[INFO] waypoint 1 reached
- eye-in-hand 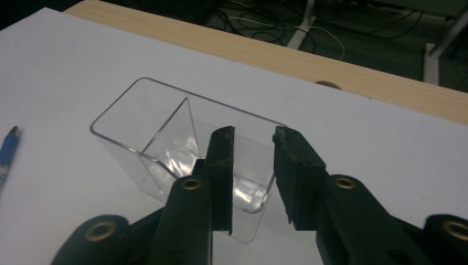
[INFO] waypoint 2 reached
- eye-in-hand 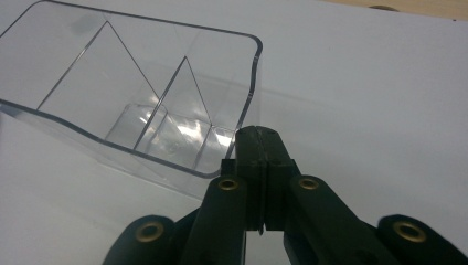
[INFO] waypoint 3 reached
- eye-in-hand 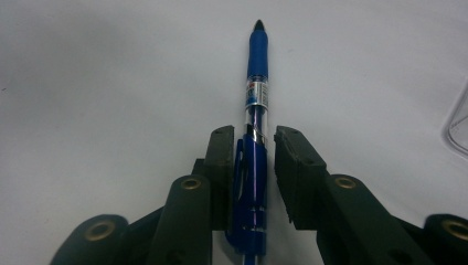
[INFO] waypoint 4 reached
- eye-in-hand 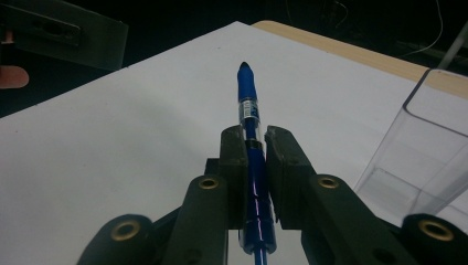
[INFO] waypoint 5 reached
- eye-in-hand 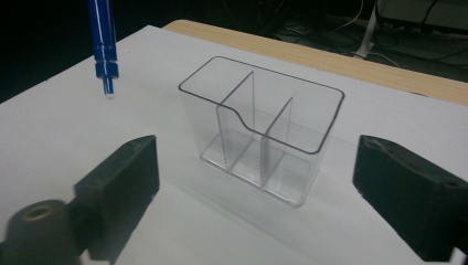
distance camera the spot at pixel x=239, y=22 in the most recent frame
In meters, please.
I'd estimate 1.485 metres.
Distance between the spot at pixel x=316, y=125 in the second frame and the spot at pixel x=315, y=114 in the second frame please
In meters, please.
Roughly 0.010 metres.
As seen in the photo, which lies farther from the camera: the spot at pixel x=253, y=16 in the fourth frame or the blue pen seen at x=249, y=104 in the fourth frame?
The spot at pixel x=253, y=16 in the fourth frame is the more distant one.
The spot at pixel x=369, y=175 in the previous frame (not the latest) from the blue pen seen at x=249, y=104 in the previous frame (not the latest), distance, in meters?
They're about 0.106 metres apart.
